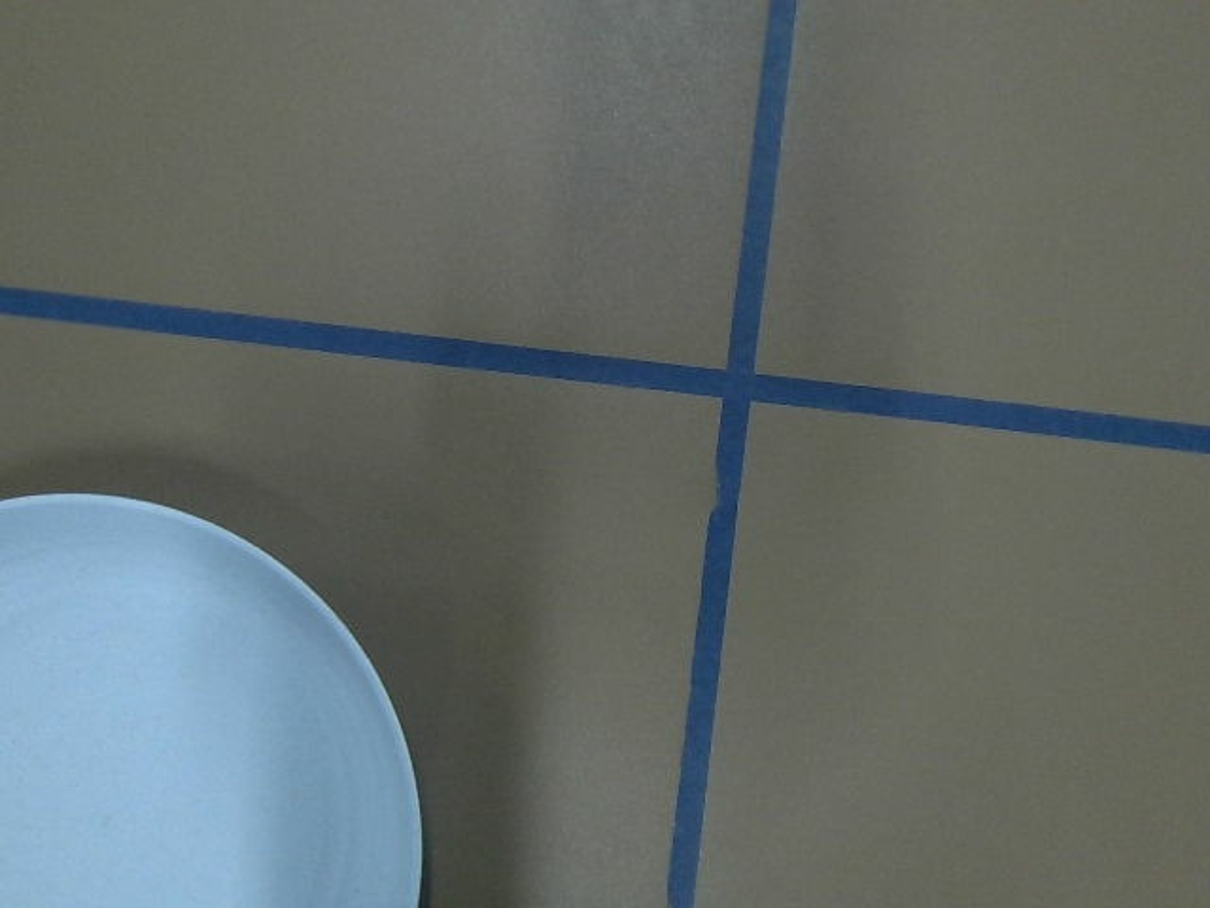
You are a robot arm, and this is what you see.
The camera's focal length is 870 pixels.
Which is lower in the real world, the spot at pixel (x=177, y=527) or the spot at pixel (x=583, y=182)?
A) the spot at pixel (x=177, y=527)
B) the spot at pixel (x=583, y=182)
B) the spot at pixel (x=583, y=182)
